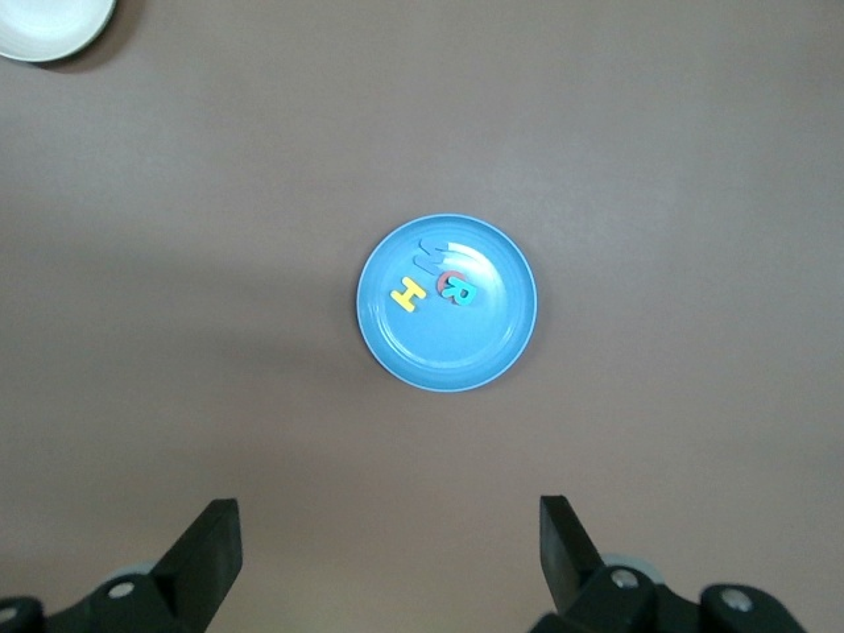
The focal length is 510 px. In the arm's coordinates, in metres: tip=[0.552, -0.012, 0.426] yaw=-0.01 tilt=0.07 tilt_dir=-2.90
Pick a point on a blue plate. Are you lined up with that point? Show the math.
Blue plate: pixel (446, 290)
Spot straight below the gripper: (437, 321)
Gap right in the image ~ 0.010 m
Gap up in the image ~ 0.035 m
Image right, in the arm's axes = (cos(yaw), sin(yaw)) = (cos(-0.01), sin(-0.01)) = (1.000, -0.010)
Image up, in the arm's axes = (-sin(yaw), cos(yaw)) = (0.010, 1.000)
Move = gap right * image right + gap up * image up = 0.010 * (1.000, -0.010) + 0.035 * (0.010, 1.000) = (0.010, 0.035) m
New position = tip + move = (0.552, -0.012) + (0.010, 0.035) = (0.562, 0.023) m
Length of the move = sqrt(0.010**2 + 0.035**2) = 0.036 m
Lined up (within 0.02 m)? 0.036 >= 0.02, so no
